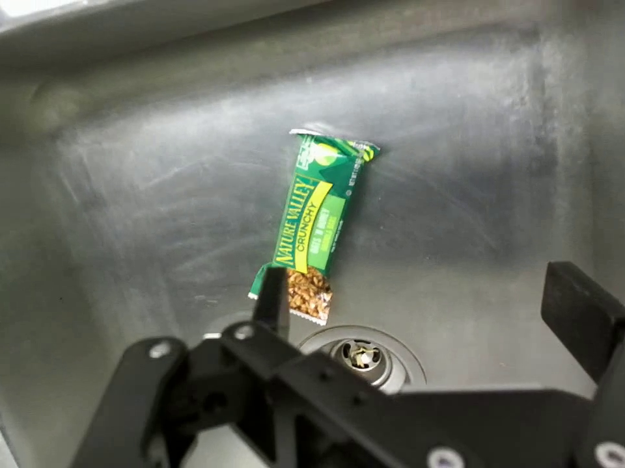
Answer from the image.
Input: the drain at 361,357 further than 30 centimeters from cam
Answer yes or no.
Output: yes
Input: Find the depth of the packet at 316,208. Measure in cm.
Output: Around 31.1 centimeters.
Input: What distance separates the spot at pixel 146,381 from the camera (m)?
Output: Somewhere near 0.098 meters.
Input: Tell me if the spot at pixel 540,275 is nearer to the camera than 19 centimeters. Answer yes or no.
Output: no
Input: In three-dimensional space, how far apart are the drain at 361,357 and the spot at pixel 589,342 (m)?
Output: Approximately 0.255 meters.
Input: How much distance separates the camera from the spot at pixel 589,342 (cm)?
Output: The camera is 13.0 centimeters from the spot at pixel 589,342.
